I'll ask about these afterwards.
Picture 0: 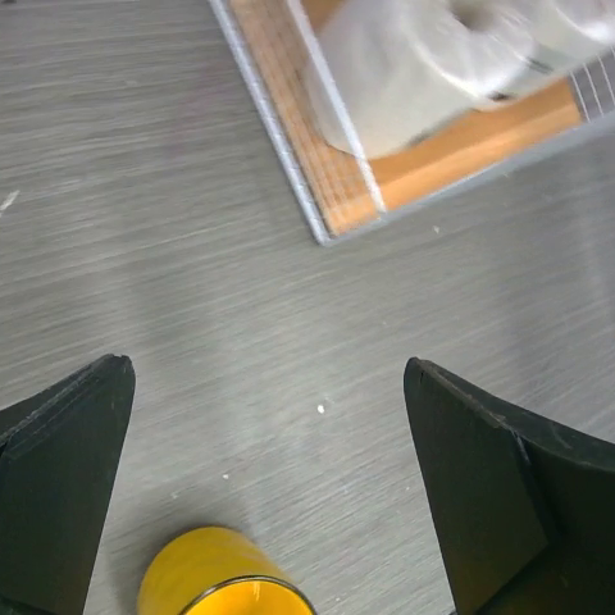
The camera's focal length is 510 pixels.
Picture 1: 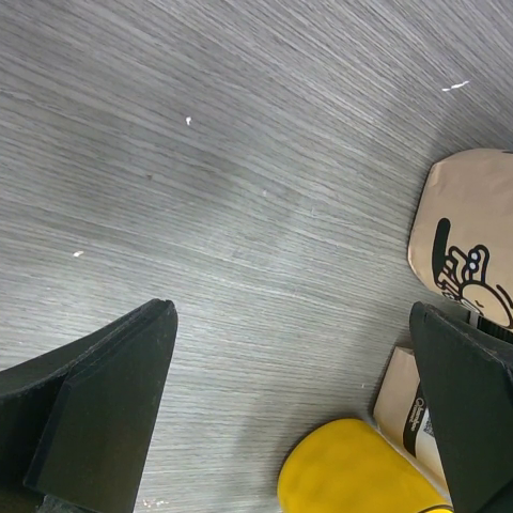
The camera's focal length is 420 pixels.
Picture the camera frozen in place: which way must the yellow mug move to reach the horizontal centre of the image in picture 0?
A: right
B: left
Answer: A
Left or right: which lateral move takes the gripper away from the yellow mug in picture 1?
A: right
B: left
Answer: B
